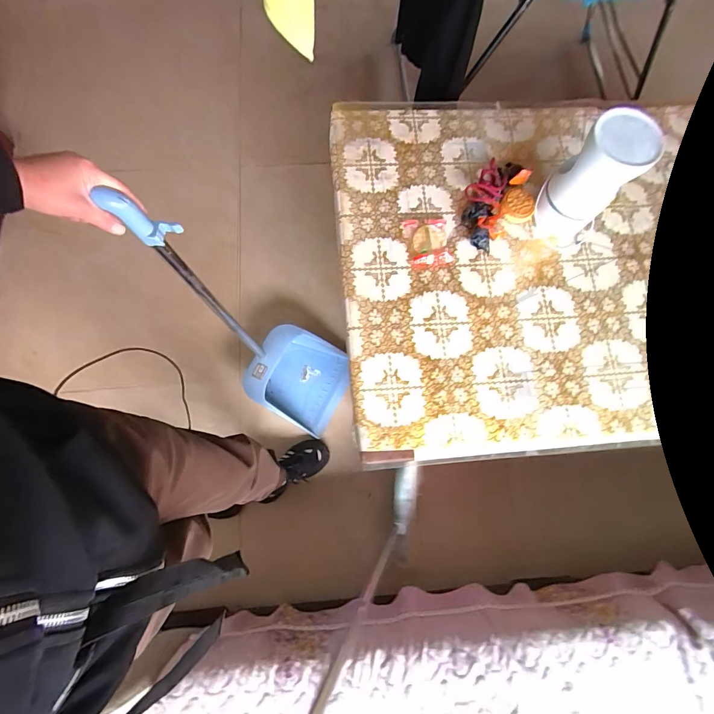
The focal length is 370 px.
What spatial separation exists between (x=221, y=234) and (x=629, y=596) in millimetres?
1505

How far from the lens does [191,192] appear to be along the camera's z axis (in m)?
1.364

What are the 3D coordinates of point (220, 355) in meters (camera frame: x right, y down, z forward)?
(-0.439, -0.005, 1.189)

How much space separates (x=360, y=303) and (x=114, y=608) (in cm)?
58.6

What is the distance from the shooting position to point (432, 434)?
69.3 cm

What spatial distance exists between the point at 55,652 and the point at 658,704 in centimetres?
90.4

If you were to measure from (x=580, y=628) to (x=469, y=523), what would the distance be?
28.8cm

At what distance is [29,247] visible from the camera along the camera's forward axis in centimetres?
116.5

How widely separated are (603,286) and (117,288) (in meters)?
1.345

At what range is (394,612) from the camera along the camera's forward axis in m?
0.757

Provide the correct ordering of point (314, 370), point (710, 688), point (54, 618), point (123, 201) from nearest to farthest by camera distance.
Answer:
point (54, 618) → point (123, 201) → point (710, 688) → point (314, 370)

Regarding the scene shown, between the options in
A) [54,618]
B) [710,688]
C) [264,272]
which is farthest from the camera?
[264,272]

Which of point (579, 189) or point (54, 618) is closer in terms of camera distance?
point (54, 618)

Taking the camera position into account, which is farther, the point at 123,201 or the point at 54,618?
the point at 123,201

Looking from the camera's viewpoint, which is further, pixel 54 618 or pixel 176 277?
pixel 176 277

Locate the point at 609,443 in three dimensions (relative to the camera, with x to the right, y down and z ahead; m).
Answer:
(0.482, 0.165, 0.706)

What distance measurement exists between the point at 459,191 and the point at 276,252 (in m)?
0.692

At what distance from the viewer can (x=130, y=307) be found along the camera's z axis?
3.860ft

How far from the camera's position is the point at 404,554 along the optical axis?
36.13 inches

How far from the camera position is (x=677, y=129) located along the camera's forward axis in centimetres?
87.3

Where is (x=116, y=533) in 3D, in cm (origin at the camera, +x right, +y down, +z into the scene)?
(-19.3, 14.2, 29.8)

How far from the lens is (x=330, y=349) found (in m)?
1.140

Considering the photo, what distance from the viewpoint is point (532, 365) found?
733 mm
